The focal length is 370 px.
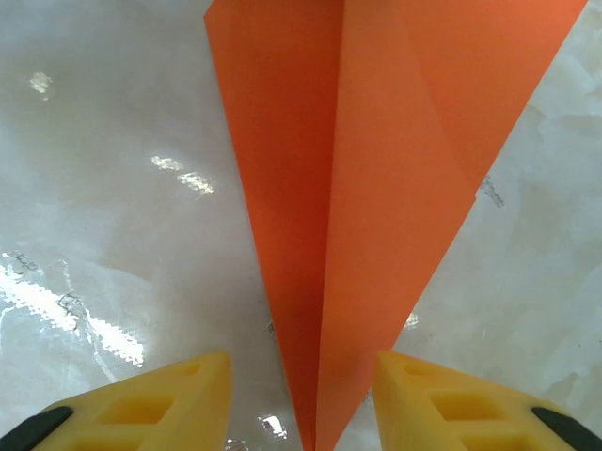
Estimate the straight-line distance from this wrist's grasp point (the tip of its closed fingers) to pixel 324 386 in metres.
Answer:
0.02

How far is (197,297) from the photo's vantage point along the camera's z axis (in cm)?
10.2

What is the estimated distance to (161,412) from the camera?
0.07 metres

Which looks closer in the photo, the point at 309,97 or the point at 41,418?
the point at 41,418

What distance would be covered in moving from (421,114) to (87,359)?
11.7 centimetres

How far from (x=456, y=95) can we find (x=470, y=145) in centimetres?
1.6

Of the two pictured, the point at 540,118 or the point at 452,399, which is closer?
the point at 452,399

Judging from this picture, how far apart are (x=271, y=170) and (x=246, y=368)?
57 millimetres

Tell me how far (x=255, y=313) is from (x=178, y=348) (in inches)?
0.91

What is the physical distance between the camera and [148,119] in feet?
0.32

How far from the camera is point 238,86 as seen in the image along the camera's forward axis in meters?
0.10

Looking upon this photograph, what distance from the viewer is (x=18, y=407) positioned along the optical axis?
0.10m

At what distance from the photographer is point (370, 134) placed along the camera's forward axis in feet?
0.35

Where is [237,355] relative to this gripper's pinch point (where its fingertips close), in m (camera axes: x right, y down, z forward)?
(-0.019, 0.001, 0.011)

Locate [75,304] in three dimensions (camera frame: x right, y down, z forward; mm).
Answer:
(-59, 20, 96)

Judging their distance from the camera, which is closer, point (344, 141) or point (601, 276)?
point (344, 141)

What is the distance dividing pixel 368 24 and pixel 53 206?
0.10 m

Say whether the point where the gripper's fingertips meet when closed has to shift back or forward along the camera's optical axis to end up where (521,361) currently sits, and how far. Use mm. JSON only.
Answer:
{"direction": "forward", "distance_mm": 29}

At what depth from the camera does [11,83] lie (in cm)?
9.1

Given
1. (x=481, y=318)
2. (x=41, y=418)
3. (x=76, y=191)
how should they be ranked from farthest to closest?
1. (x=481, y=318)
2. (x=76, y=191)
3. (x=41, y=418)

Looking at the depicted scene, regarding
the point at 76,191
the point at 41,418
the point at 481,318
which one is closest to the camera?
the point at 41,418

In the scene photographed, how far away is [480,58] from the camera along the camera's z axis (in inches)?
4.47

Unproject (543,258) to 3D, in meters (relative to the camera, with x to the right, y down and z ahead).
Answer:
(0.080, 0.010, 0.122)

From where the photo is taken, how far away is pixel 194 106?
0.326 ft

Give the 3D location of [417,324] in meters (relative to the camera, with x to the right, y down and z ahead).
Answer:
(0.036, 0.030, 0.114)

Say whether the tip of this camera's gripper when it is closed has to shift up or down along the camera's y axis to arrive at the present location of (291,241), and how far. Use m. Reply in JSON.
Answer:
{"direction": "up", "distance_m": 0.032}

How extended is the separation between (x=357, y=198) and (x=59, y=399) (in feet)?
0.32
